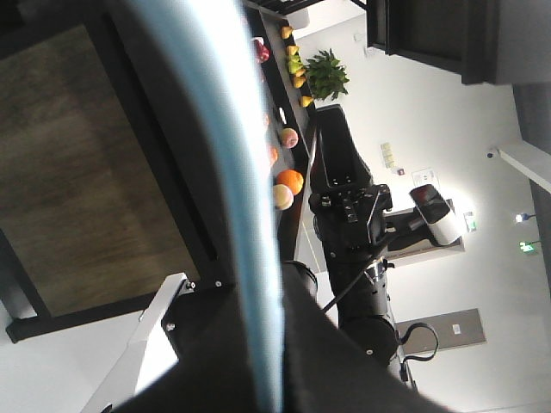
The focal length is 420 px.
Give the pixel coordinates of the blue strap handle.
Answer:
(249, 216)

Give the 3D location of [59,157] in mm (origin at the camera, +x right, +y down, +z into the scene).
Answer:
(-450, -72, 935)

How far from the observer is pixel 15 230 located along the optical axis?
1005mm

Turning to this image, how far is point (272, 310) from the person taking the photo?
7.4cm

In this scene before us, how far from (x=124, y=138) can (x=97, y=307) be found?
1.400 feet

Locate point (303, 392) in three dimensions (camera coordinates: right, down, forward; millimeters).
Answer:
(6, 29, 62)

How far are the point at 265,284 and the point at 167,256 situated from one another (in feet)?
3.072

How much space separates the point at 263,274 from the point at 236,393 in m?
0.021

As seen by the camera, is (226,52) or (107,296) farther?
(107,296)

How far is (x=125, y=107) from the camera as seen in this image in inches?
34.59

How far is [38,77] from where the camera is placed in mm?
892

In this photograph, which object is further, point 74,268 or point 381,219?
point 74,268

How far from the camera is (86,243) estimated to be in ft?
3.245

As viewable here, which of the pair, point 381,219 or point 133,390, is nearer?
point 381,219

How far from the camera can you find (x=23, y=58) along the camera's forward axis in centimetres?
88.2

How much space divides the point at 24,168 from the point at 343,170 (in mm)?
829

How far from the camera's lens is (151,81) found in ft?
2.891

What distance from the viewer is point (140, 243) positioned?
38.03 inches
